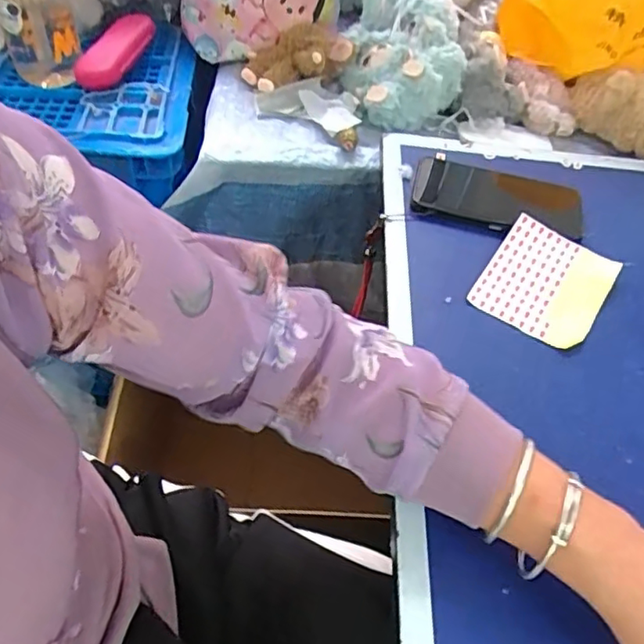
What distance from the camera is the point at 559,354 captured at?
47.5 cm

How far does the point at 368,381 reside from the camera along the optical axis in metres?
0.35

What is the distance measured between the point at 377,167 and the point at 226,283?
369mm

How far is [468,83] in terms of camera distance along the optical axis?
0.67m

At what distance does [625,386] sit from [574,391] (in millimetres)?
43

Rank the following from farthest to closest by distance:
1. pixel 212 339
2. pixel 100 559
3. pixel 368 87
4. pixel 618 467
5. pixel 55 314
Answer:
pixel 368 87 > pixel 618 467 > pixel 100 559 > pixel 212 339 > pixel 55 314

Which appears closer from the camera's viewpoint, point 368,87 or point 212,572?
point 212,572

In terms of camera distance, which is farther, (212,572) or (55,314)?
(212,572)

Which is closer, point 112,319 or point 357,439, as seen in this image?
point 112,319

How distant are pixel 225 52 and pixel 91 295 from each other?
54.5cm

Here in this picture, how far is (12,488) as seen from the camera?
0.25 metres

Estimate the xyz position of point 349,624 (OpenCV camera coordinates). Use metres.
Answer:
(0.020, 0.216, 0.421)

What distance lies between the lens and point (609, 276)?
20.83 inches

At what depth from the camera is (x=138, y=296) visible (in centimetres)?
27.4

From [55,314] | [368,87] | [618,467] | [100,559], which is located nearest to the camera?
[55,314]

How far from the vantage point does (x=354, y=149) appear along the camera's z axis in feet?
2.10

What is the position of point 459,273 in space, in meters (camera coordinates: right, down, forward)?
(0.122, -0.043, 0.520)

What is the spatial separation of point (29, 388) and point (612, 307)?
1.522ft

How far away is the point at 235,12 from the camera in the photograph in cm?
67.6

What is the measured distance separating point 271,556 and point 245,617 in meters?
0.05

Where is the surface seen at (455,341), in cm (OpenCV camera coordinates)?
(10.9, 1.6, 48.3)

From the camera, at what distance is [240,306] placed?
1.056 ft

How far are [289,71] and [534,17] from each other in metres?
0.30
